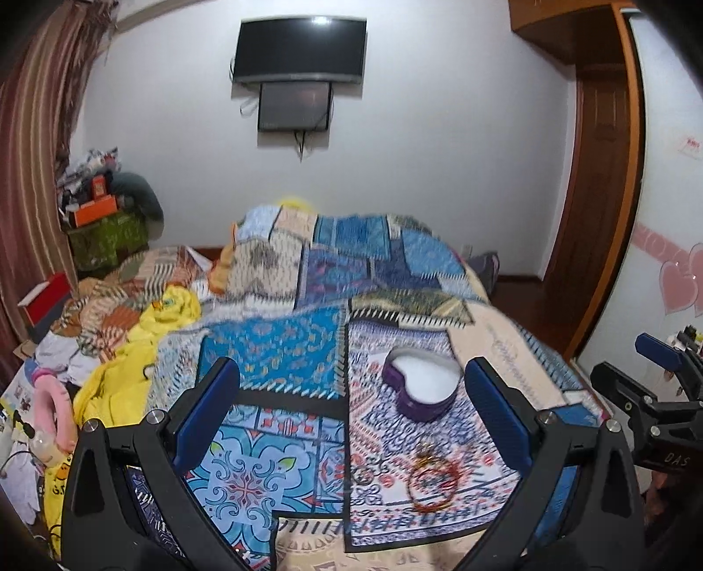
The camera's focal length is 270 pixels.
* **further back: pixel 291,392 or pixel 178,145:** pixel 178,145
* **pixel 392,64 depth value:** 119.9 centimeters
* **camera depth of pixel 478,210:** 171.3 centimeters
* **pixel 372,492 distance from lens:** 19.9 centimeters
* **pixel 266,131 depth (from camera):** 133.2 centimeters
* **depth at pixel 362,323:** 41.7 centimeters
